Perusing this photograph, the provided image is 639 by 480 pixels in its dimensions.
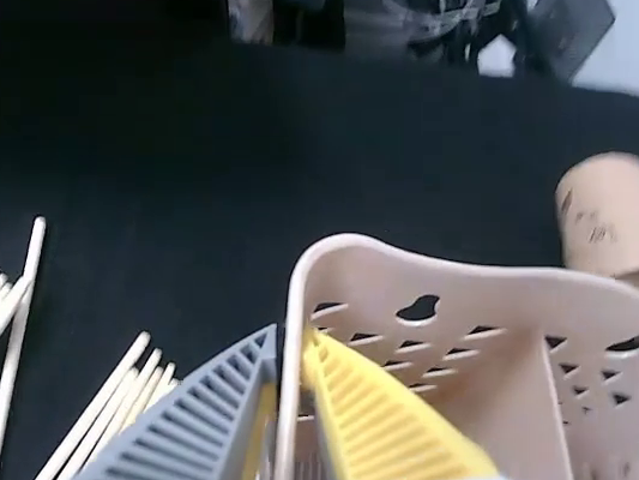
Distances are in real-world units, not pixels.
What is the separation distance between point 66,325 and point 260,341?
186 millimetres

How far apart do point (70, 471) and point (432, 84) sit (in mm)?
331

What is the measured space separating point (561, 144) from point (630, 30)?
67.6 cm

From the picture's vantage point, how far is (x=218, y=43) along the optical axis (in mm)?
380

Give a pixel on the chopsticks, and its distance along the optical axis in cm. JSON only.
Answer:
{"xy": [113, 401], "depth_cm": 25.2}

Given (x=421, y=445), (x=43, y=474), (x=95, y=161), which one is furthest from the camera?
(x=95, y=161)

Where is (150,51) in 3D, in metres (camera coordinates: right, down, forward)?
(-0.113, -0.126, 0.365)

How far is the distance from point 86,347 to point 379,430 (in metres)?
0.214

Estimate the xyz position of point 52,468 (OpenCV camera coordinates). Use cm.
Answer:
(-11.5, 9.8, 23.4)

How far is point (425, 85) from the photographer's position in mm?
399

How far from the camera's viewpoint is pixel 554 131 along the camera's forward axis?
16.04 inches

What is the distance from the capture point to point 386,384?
0.101 meters

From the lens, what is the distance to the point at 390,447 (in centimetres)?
8.8

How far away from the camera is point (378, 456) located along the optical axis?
0.087m

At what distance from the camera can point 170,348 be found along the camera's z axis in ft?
0.896

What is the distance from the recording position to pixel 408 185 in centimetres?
35.3

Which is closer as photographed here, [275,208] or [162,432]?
[162,432]

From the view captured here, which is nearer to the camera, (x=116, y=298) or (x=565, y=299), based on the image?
(x=565, y=299)
